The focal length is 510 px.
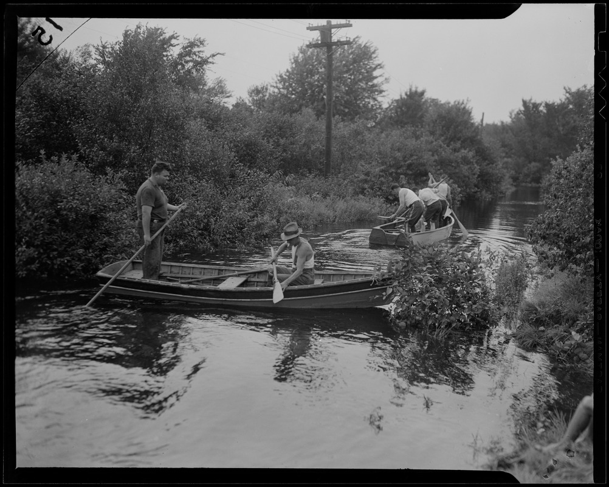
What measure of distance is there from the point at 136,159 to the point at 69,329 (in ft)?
16.7

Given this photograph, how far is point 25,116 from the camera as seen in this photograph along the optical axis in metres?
4.81

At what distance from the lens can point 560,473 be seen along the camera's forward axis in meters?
3.74

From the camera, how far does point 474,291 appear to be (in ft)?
23.7

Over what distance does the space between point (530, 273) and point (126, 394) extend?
6.62 metres

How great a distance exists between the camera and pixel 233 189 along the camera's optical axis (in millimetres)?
12180

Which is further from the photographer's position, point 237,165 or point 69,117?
point 237,165

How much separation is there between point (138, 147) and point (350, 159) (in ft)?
36.7

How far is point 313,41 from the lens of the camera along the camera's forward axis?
42.5 ft

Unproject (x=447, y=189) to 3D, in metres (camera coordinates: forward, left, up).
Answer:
(15.80, -4.46, 1.70)

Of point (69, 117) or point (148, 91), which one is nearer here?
point (69, 117)

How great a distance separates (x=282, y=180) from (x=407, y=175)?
32.5ft

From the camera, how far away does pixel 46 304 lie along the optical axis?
4742 millimetres

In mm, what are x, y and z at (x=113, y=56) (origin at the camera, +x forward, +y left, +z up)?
(9031, 3405, 3340)

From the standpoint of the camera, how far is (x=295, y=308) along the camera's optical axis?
7883 mm

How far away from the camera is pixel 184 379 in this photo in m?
5.22

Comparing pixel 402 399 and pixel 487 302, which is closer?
pixel 402 399

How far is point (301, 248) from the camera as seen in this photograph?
7.58m

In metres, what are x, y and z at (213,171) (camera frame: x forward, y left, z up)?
(12.18, 2.20, 1.72)

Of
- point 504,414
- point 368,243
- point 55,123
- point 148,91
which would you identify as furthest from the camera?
point 368,243

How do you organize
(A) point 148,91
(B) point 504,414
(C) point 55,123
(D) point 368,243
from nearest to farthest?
1. (B) point 504,414
2. (C) point 55,123
3. (A) point 148,91
4. (D) point 368,243

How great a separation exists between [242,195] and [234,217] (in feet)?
3.54

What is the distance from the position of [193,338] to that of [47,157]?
2.89 m
